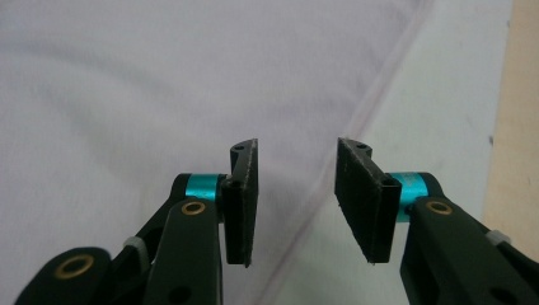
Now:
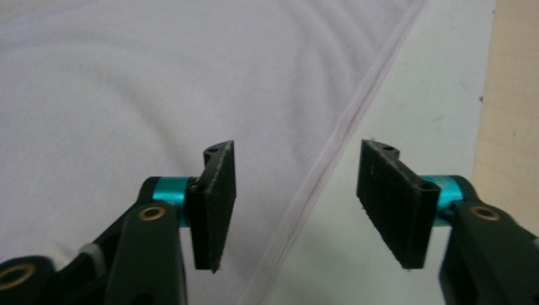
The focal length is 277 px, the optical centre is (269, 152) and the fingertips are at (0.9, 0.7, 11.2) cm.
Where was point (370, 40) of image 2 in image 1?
[370, 56]
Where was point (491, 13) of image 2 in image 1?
[505, 25]
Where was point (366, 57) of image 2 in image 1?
[363, 79]
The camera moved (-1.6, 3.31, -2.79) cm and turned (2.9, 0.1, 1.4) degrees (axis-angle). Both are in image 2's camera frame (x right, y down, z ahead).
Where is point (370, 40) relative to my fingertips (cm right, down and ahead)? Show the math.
Match in image 1: (370, 56)
Lens distortion: small
With the camera's turn undone = (370, 56) rotated by (-2.9, -0.1, -1.4) degrees = (366, 69)
Disparity in y = 69 − 40 = 29 px
Pixels from centre = 69 − 152 = -83 px
Depth = (focal length × move down − pixels from centre × move ahead) / disparity = (277 × 3.31 − (-83) × (-2.79)) / 29 = (916.87 − 231.57) / 29 = 685.3 / 29 = 23.6 cm
Right of the camera = (x − centre x) × depth / focal length = (370 − 269) × 23.6 / 277 = 8.6 cm
Down from the camera = (y − centre y) × depth / focal length = (40 − 152) × 23.6 / 277 = -9.5 cm
Offset = (right, down, depth) − fingertips = (8.6, -9.5, 23.6) − (0.9, 0.7, 11.2) = (7.7, -10.2, 12.4) cm
Between the fingers? no
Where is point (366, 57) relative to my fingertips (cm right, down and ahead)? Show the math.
Match in image 1: (363, 79)
Lens distortion: small
With the camera's turn undone = (363, 79) rotated by (-2.9, -0.1, -1.4) degrees = (360, 92)
Disparity in y = 92 − 57 = 35 px
Pixels from centre = 92 − 152 = -60 px
Depth = (focal length × move down − pixels from centre × move ahead) / disparity = (277 × 3.31 − (-60) × (-2.79)) / 35 = (916.87 − 167.4) / 35 = 749.47 / 35 = 21.4 cm
Right of the camera = (x − centre x) × depth / focal length = (366 − 269) × 21.4 / 277 = 7.5 cm
Down from the camera = (y − centre y) × depth / focal length = (57 − 152) × 21.4 / 277 = -7.3 cm
Offset = (right, down, depth) − fingertips = (7.5, -7.3, 21.4) − (0.9, 0.7, 11.2) = (6.6, -8.0, 10.2) cm
Between the fingers? no
